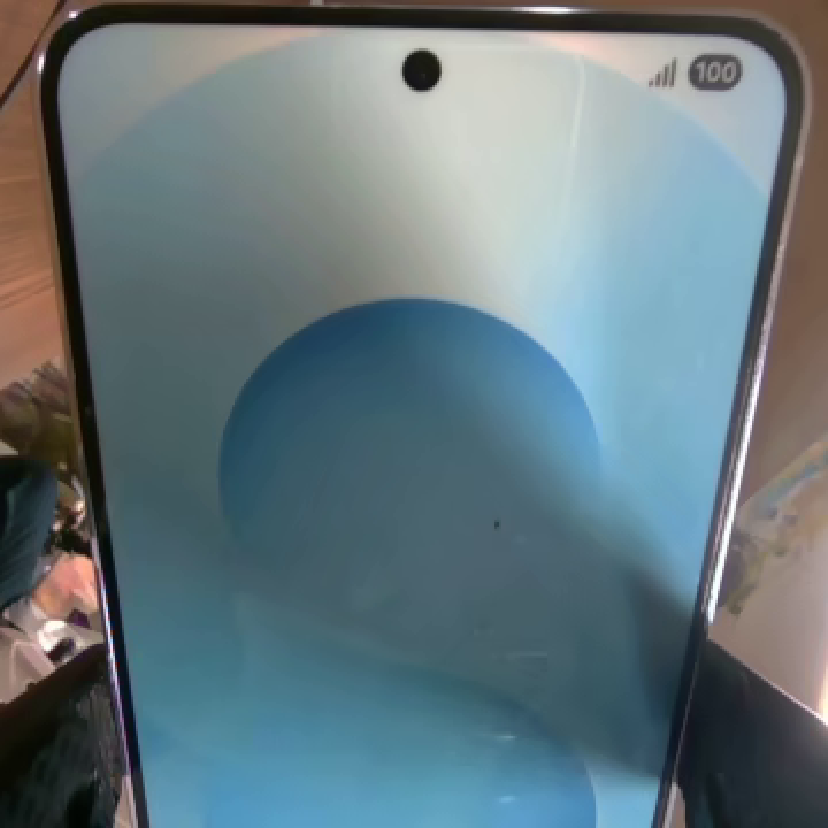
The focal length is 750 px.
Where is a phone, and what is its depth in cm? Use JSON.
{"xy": [417, 215], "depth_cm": 7.3}
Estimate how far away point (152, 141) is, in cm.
7.1
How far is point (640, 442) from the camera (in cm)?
8.0
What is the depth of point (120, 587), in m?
0.09
